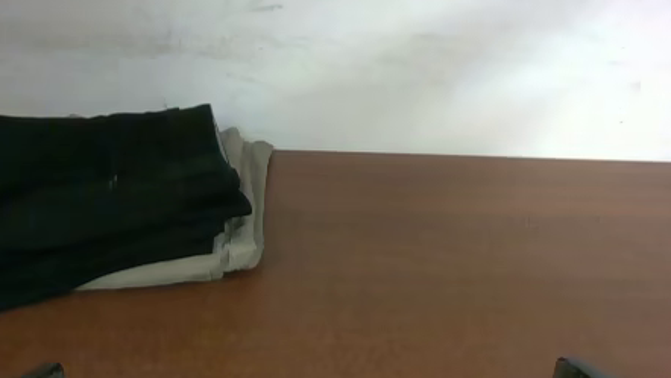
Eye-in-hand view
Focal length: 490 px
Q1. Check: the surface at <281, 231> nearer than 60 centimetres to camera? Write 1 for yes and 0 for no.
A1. 1

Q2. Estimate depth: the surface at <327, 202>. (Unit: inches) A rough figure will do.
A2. 21 inches

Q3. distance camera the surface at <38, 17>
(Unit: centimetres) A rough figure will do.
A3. 55 centimetres

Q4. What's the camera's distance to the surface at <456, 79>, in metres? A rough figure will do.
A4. 0.61 metres

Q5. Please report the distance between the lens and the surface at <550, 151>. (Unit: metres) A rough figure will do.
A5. 0.66 metres

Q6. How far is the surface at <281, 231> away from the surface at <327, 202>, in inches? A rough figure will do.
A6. 3 inches

